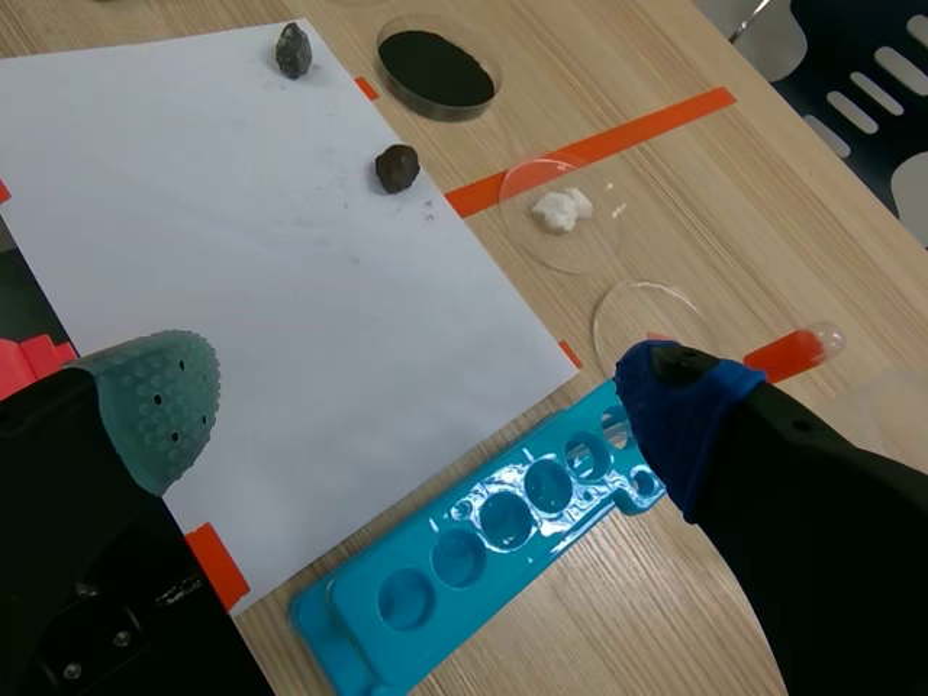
gripper opening for the rough dark brown mineral seen at x=398, y=166 = 2.5cm
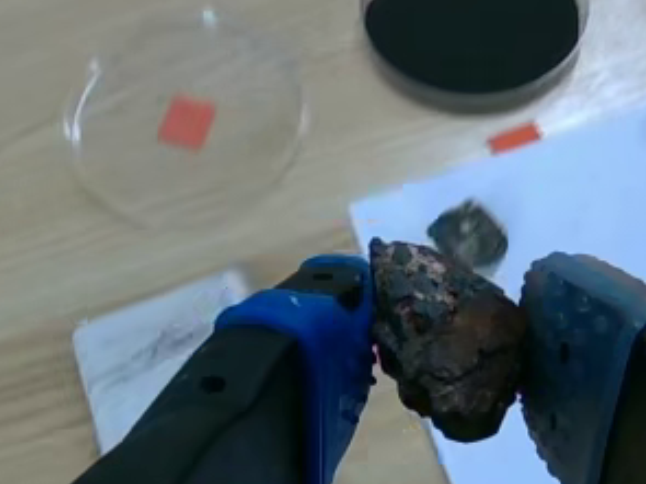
gripper opening for the dark mineral seen at x=447, y=333 = 2.3cm
